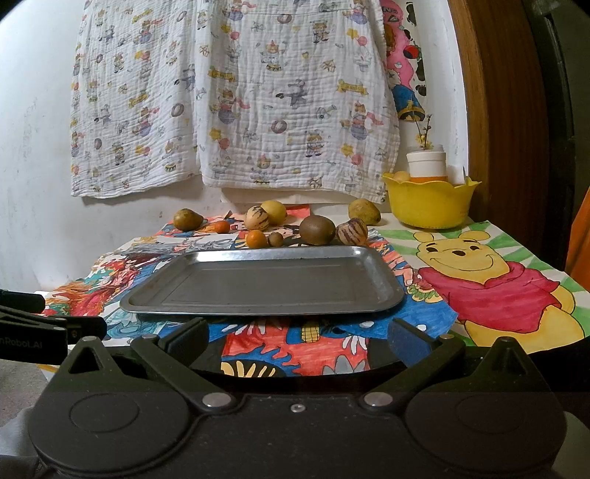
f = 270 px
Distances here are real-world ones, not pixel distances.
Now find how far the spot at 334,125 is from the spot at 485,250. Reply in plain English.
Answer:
Just about 409 millimetres.
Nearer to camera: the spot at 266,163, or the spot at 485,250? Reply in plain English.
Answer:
The spot at 485,250 is in front.
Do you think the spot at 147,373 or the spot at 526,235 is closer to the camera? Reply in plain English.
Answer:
The spot at 147,373 is closer to the camera.
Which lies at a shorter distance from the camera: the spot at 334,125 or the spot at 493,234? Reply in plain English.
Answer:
The spot at 493,234, it seems.
